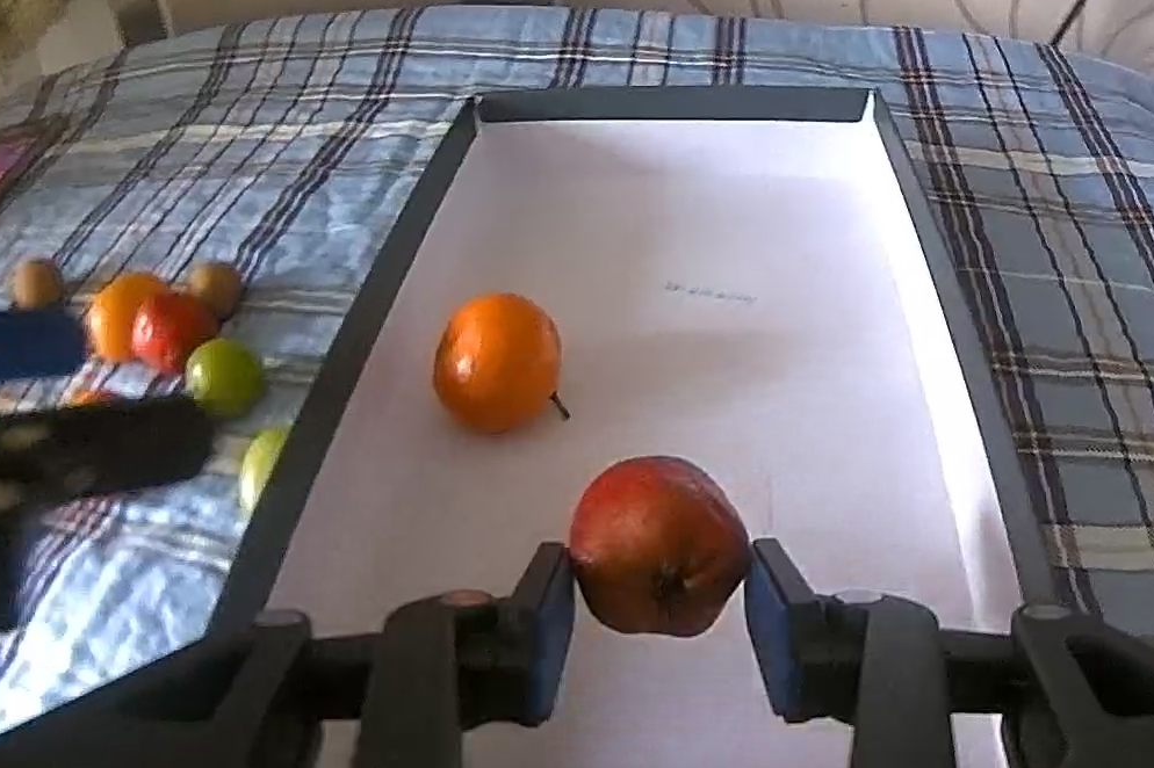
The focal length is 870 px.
For the orange at <500, 347> and the red fruit at <655, 536> to be equally far from the camera by moving only the red fruit at <655, 536>, should the red fruit at <655, 536> go away from the camera or toward the camera?
1. away from the camera
2. toward the camera
1
If the picture were flipped upside down, would the orange at <500, 347> be above the red fruit at <655, 536>?
1. no
2. yes
1
When rendering a z-buffer whose values increase with distance from the camera, which has the smaller value, the orange at <500, 347> or the red fruit at <655, 536>?
1. the red fruit
2. the orange
1
